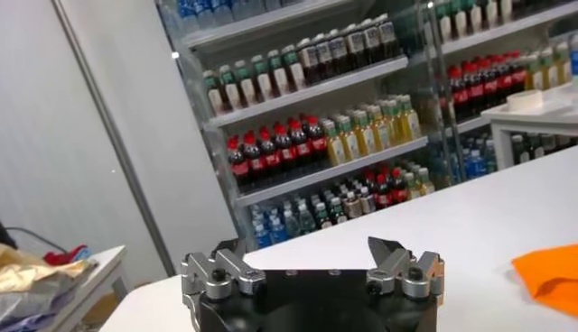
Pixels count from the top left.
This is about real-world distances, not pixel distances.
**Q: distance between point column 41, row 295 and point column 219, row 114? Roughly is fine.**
~0.8 m.

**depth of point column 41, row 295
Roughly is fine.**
~0.6 m.

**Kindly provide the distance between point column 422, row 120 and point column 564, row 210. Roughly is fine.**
~0.9 m.

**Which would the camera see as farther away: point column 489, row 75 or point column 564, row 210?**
Point column 489, row 75.

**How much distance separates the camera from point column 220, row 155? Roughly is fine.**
~1.3 m.

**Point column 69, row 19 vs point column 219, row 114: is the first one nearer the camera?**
No.

